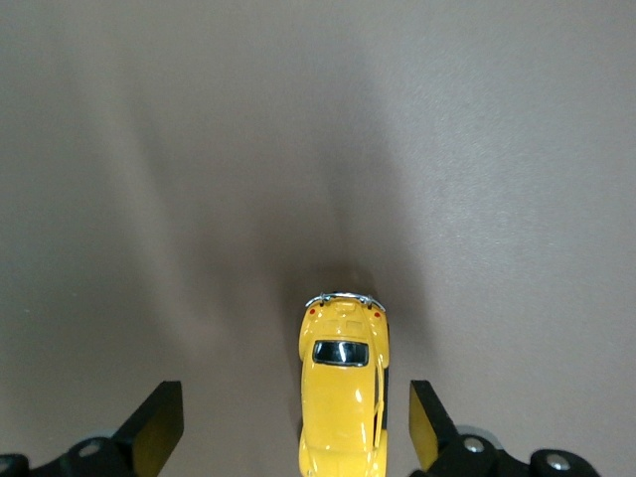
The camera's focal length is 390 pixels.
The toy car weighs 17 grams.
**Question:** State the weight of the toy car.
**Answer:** 17 grams

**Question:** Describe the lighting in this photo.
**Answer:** The lighting is dim and uneven, with soft shadows on the surface.

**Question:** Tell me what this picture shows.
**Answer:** A yellow toy car sits on a plain grey surface between the two black and yellow jaws of a gripper.

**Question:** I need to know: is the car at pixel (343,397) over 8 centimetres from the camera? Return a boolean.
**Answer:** True

